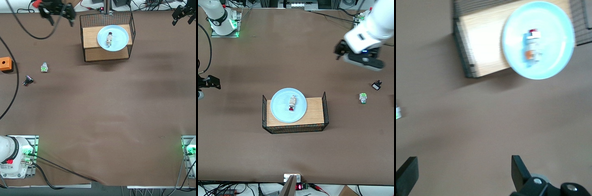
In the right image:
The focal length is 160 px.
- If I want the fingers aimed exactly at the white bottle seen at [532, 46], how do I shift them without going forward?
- Right: 14.8 centimeters and up: 17.2 centimeters.
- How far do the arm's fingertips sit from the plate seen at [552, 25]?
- Roughly 40.6 centimeters.
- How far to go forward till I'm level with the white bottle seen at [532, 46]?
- Roughly 23.5 centimeters.
